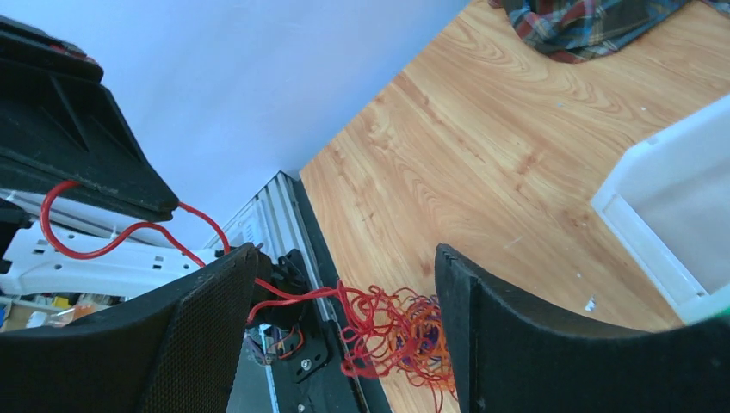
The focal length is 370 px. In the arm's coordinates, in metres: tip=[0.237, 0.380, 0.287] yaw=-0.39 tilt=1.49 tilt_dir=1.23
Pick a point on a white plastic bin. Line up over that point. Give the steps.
White plastic bin: pixel (660, 202)
Spot straight below the gripper: (535, 367)
Offset right in the image ≈ 0.141 m
Offset up in the image ≈ 0.118 m
Image right, in the arm's axes = (cos(yaw), sin(yaw)) = (cos(-0.39), sin(-0.39)) = (0.925, -0.380)
Image up, in the arm's axes = (-sin(yaw), cos(yaw)) = (0.380, 0.925)
Move = offset right * image right + offset up * image up = 0.141 * (0.925, -0.380) + 0.118 * (0.380, 0.925) = (0.175, 0.056) m
Target = tip + move = (0.237, 0.380) + (0.175, 0.056) = (0.412, 0.436) m
Distance to move = sqrt(0.175^2 + 0.056^2) = 0.184 m
Lined up before moving (within 0.02 m)? 0.184 >= 0.02, so no
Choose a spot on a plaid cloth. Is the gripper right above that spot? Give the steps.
Plaid cloth: pixel (576, 30)
Spot straight below the gripper: (535, 367)
Offset right in the image ≈ 0.148 m
Offset up in the image ≈ 0.346 m
Image right, in the arm's axes = (cos(yaw), sin(yaw)) = (cos(-0.39), sin(-0.39)) = (0.925, -0.380)
Image up, in the arm's axes = (-sin(yaw), cos(yaw)) = (0.380, 0.925)
Move = offset right * image right + offset up * image up = 0.148 * (0.925, -0.380) + 0.346 * (0.380, 0.925) = (0.268, 0.264) m
Target = tip + move = (0.237, 0.380) + (0.268, 0.264) = (0.505, 0.644) m
Distance to move = sqrt(0.268^2 + 0.264^2) = 0.376 m
Lined up (within 0.02 m)? 0.376 >= 0.02, so no
